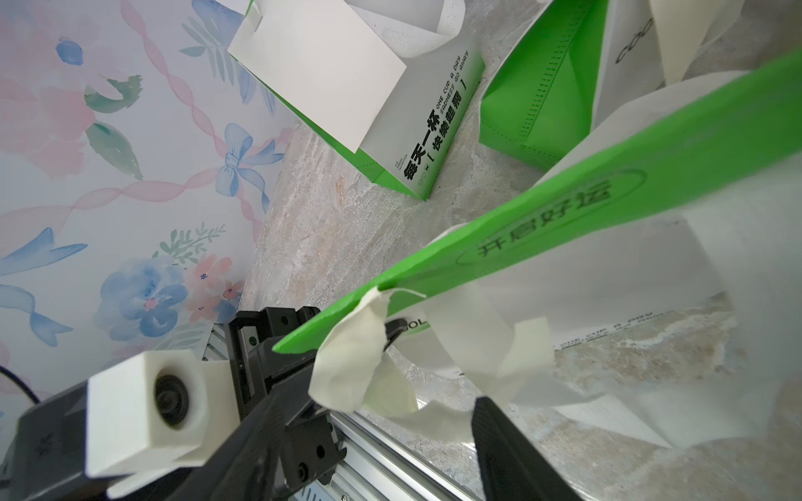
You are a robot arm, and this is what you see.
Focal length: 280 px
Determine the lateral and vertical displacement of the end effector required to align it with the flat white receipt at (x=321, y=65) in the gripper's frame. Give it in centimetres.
To center the flat white receipt at (x=321, y=65) on the tool axis, the gripper moves 5.7cm to the left and 11.4cm up.
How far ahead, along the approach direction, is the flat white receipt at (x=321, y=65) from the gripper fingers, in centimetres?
The flat white receipt at (x=321, y=65) is 22.6cm ahead.
